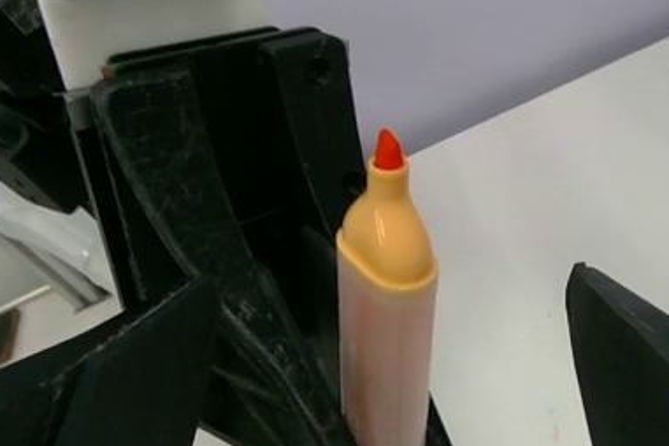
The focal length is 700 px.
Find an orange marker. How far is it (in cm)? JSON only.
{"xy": [387, 262], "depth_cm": 12.7}
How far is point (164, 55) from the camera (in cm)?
17.6
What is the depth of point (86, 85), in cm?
17.8
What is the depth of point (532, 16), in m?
0.715
